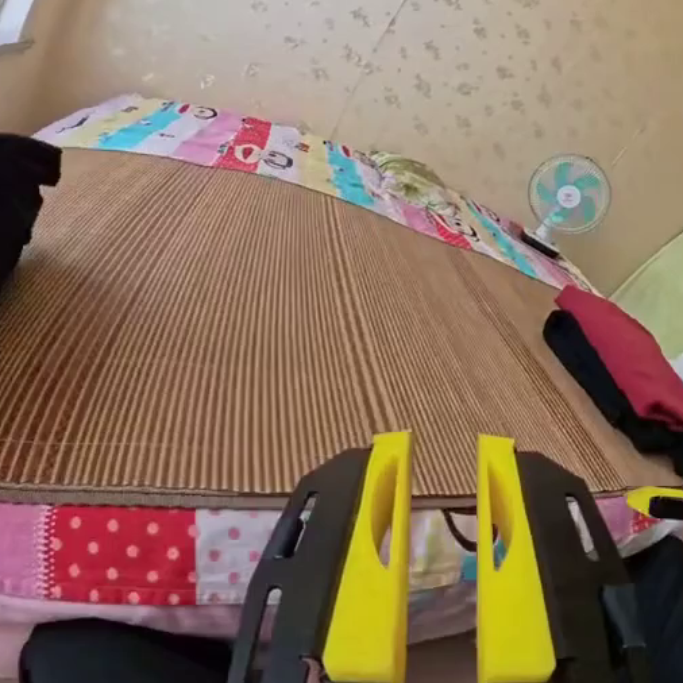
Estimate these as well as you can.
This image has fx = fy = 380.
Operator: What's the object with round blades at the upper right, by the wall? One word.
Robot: Fan
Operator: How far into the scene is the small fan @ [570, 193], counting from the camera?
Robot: ~4.5 feet
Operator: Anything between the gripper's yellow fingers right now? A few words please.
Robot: No, it's holding nothing
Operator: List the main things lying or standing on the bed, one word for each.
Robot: mat, fan, clothes, sheet
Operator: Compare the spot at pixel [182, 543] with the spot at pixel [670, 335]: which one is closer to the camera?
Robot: the spot at pixel [182, 543]
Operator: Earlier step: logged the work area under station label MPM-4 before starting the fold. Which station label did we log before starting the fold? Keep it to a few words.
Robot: Station label MPM-4
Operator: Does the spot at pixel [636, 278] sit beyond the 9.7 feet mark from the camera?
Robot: no
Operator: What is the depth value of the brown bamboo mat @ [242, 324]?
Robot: ~1.4 feet
